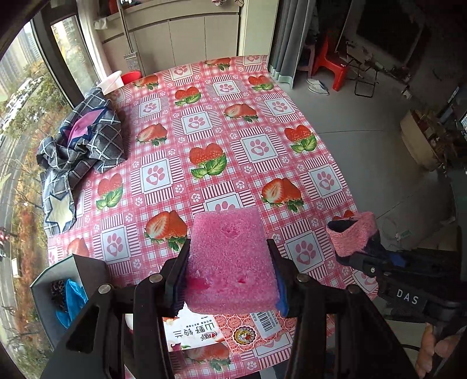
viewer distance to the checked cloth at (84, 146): 32.9 centimeters
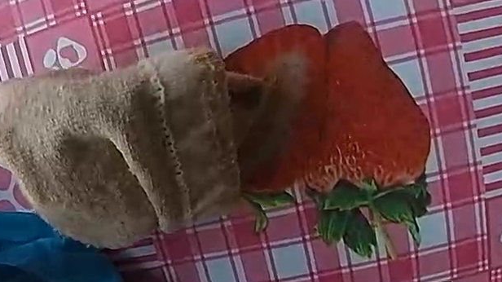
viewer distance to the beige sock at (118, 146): 11.8 centimeters
